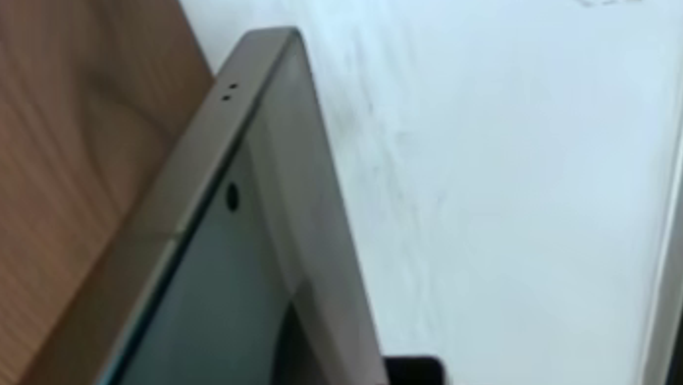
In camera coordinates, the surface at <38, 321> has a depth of 42.2 cm.
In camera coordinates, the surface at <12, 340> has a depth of 40.8 cm.
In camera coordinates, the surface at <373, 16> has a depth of 42.2 cm.
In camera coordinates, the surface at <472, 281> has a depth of 59.7 cm.
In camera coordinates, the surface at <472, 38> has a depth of 40.3 cm.
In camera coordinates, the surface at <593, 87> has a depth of 39.7 cm.
